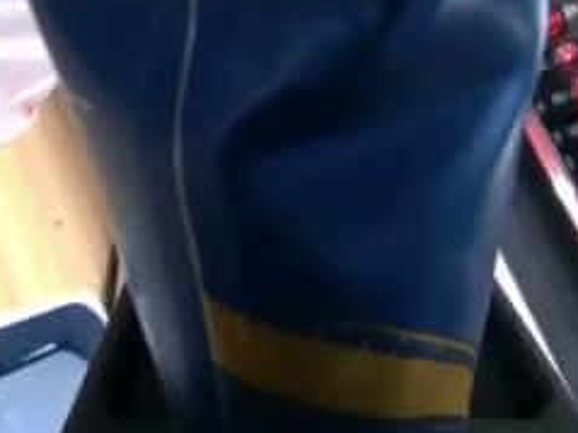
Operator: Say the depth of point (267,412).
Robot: About 6.0cm from the camera.
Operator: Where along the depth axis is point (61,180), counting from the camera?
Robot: Around 41.2cm.
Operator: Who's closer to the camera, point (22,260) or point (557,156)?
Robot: Point (22,260) is closer to the camera.
